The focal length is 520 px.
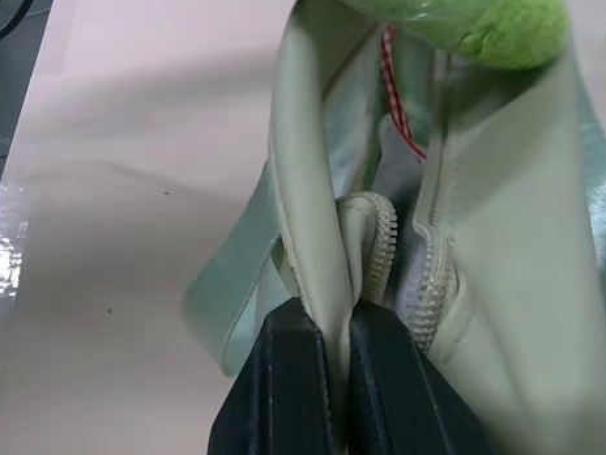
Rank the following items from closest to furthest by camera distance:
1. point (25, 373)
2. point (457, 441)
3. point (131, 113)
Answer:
1. point (457, 441)
2. point (25, 373)
3. point (131, 113)

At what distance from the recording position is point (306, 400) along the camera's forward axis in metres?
0.065

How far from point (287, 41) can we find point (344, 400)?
7.4 centimetres

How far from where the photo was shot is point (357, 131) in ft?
0.422

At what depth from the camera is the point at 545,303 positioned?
8.9cm

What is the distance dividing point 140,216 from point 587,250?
0.914 ft

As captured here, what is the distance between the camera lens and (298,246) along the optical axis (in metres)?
0.087

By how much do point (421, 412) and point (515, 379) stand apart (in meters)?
0.029

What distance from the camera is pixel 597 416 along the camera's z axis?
0.255 feet

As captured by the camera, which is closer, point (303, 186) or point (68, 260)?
point (303, 186)

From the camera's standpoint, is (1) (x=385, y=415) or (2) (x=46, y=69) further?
(2) (x=46, y=69)

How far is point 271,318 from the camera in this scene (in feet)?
0.266

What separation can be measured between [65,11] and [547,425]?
2.050 ft

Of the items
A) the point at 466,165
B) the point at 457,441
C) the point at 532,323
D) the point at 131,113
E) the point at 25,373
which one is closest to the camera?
the point at 457,441

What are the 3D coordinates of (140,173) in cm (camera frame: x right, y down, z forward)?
(-11.4, -3.8, 35.7)

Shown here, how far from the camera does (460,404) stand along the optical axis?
0.067 meters

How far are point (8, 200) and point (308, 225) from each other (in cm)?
31.8

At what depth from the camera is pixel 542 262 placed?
0.094 m

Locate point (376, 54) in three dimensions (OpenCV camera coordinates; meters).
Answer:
(0.017, -0.041, 0.126)

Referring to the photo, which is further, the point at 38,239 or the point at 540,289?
the point at 38,239

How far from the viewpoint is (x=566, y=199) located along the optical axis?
0.324 feet

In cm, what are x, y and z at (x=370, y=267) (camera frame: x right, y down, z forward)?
(1.3, 0.8, 9.8)
